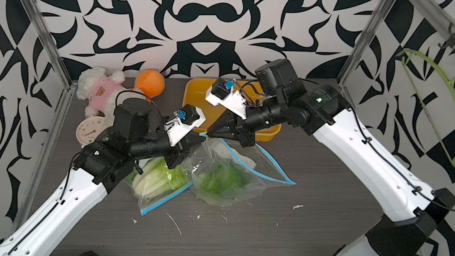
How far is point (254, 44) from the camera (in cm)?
115.3
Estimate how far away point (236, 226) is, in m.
0.860
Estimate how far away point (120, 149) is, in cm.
54.0
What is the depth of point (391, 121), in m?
0.981
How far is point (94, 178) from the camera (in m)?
0.479
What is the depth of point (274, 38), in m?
1.137
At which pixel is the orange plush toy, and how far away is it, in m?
(151, 82), 1.122 m
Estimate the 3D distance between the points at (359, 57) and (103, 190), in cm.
111.2
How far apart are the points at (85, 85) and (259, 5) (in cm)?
70.0
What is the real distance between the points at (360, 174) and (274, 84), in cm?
20.8
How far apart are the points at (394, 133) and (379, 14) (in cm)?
41.9
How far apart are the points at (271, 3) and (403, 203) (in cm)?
78.0
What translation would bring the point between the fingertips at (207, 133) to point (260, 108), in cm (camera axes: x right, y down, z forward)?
10.2, -5.6, -7.9
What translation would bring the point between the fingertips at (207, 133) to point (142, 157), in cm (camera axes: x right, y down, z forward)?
-13.4, 4.2, -8.2
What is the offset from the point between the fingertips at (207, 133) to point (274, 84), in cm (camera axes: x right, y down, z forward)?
12.2, -10.1, -11.1
